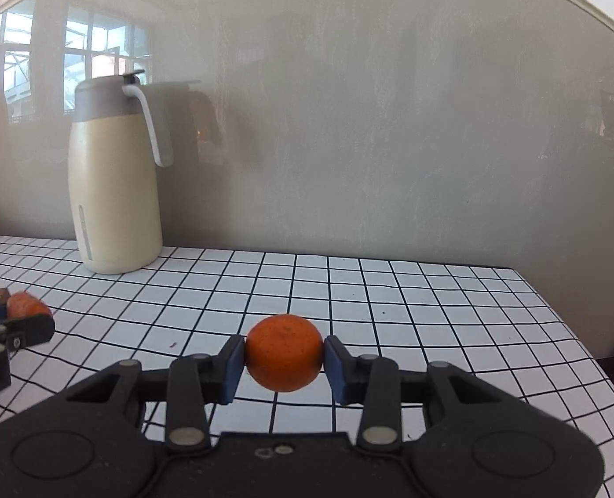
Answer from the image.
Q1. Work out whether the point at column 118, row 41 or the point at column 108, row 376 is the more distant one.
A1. the point at column 118, row 41

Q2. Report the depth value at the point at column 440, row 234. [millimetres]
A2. roughly 525 mm

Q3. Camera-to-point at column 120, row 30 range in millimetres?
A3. roughly 400 mm

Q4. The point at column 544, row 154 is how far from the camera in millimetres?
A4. roughly 458 mm

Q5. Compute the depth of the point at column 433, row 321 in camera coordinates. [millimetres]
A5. roughly 369 mm

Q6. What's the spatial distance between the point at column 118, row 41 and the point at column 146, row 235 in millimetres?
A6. roughly 350 mm

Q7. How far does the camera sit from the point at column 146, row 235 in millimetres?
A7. roughly 425 mm

